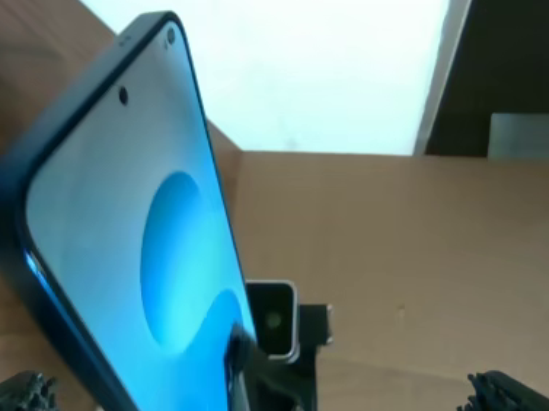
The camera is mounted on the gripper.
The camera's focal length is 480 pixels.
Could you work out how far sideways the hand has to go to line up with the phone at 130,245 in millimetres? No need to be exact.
Left by 22mm.
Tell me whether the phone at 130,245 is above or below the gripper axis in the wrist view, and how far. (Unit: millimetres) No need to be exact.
Up by 32mm.
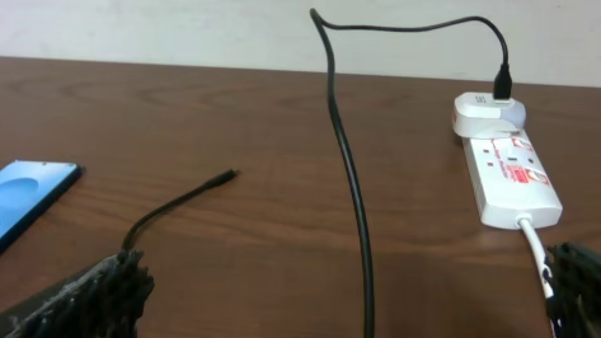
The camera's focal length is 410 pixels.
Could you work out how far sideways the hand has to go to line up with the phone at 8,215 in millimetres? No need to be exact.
Left by 274mm.
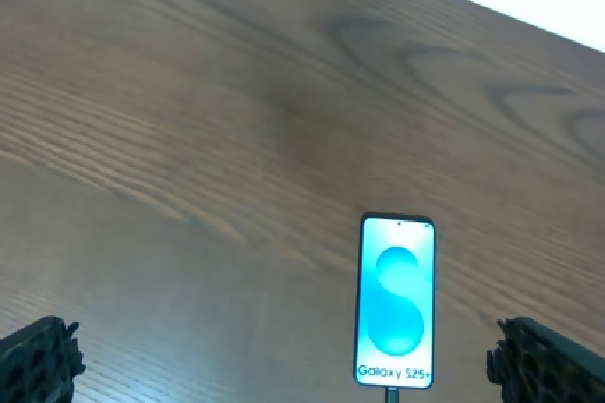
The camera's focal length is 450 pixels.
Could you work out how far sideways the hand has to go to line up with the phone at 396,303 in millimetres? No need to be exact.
Right by 109mm.
